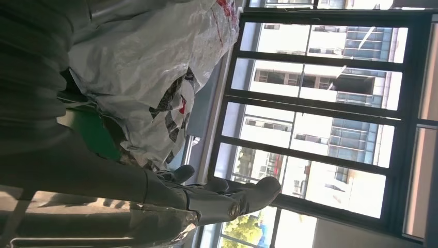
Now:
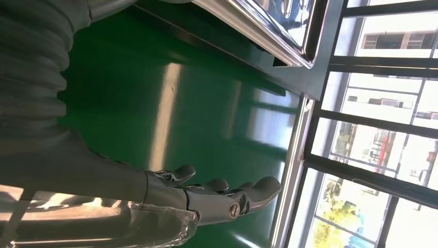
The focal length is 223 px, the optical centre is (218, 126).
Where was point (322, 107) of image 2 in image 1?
[222, 133]
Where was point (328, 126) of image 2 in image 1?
[228, 150]
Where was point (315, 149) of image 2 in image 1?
[217, 171]
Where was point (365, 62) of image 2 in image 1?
[255, 96]
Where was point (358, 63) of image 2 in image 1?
[250, 96]
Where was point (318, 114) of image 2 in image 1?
[219, 140]
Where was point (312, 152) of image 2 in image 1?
[215, 174]
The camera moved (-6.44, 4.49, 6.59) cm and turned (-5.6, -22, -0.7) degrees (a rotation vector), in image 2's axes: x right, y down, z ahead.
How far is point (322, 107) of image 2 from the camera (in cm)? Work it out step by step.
Match in image 1: (222, 133)
Lens distortion: small
With the camera's turn undone = (222, 133) rotated by (5.6, 22, 0.7) degrees = (313, 111)
Shift in x = 313 - 322 = -9 px, too small to triangulate
Estimated depth ≈ 270.2 cm
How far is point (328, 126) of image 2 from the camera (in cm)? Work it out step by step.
Match in image 1: (228, 150)
Lens distortion: small
With the camera's turn undone = (228, 150) rotated by (5.6, 22, 0.7) degrees = (319, 130)
Shift in x = 319 - 328 = -9 px, too small to triangulate
Estimated depth ≈ 270.4 cm
